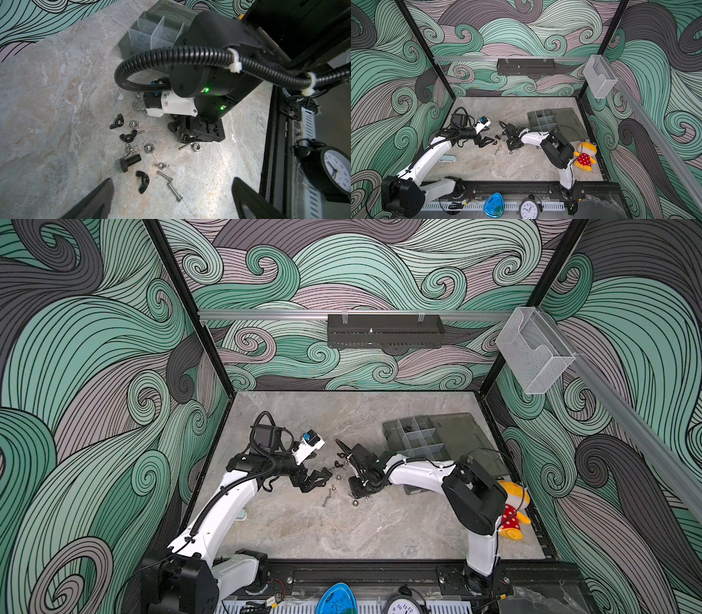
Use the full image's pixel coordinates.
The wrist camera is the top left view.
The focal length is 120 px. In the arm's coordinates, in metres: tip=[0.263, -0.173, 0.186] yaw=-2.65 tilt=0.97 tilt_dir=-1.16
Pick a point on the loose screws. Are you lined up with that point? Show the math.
Loose screws: pixel (173, 191)
Where the gripper would land if it went straight down: (163, 181)
Gap right in the picture ~ 0.021 m
Gap up in the picture ~ -0.017 m
Picture right, in the arm's axes = (cos(yaw), sin(yaw)) = (cos(-2.65), sin(-2.65)) = (-0.882, -0.472)
Picture up, in the arm's axes = (-sin(yaw), cos(yaw)) = (0.472, -0.882)
Move = gap right * picture right + gap up * picture up = 0.021 * (-0.882, -0.472) + (-0.017) * (0.472, -0.882) = (-0.027, 0.005) m
Target = tip + move = (0.263, -0.173) + (-0.027, 0.005) = (0.236, -0.168) m
Length of the move = sqrt((-0.027)**2 + 0.005**2) = 0.027 m
Lined up (within 0.02 m)? 0.027 >= 0.02, so no
